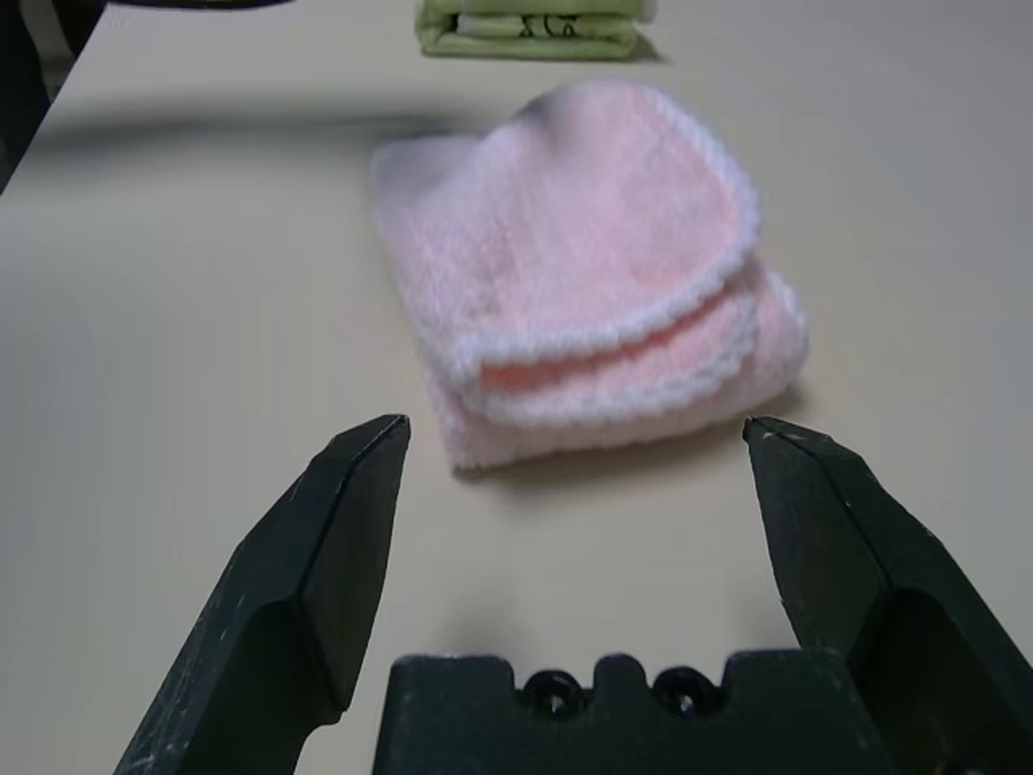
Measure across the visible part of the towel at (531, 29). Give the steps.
Real size ≈ 15.8 cm
Edges: (417, 29), (635, 29)
Apparent size = 635 − 417 = 218 px
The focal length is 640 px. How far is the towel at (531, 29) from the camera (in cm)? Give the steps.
Distance = focal length × real size / apparent size = 640 × 15.8 / 218 = 46.4 cm
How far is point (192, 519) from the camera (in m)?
0.173
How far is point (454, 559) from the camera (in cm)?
17.0
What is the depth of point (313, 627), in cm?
7.8
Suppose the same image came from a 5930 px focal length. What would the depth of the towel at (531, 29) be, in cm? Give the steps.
Distance = focal length × real size / apparent size = 5930 × 15.8 / 218 = 429.8 cm
